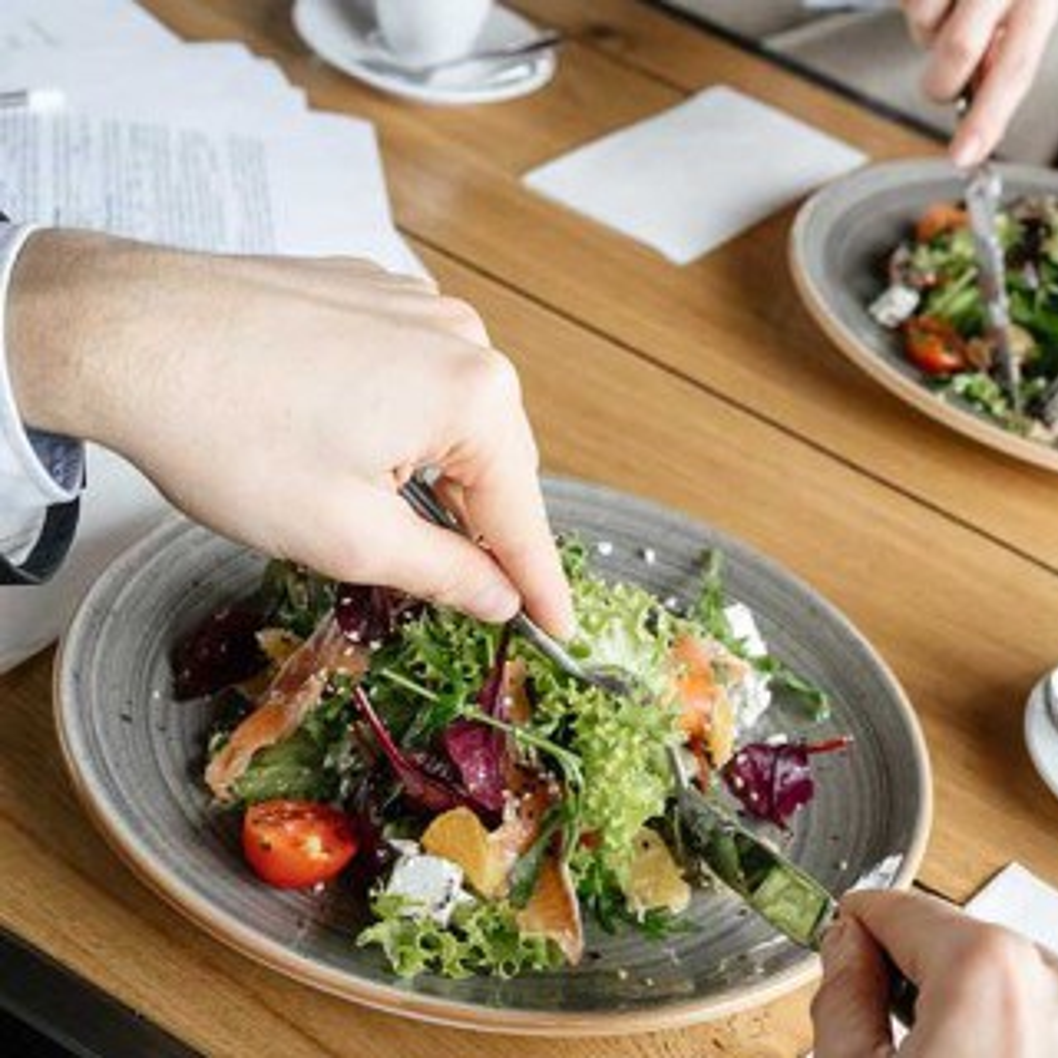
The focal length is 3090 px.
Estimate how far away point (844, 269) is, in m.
1.364
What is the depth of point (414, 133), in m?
1.391
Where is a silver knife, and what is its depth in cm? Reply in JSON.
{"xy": [765, 874], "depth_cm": 100.2}
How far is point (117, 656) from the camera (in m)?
1.025
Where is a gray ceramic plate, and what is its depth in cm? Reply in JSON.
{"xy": [322, 934], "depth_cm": 96.6}
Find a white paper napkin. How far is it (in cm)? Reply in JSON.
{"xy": [695, 173], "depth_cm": 141.8}
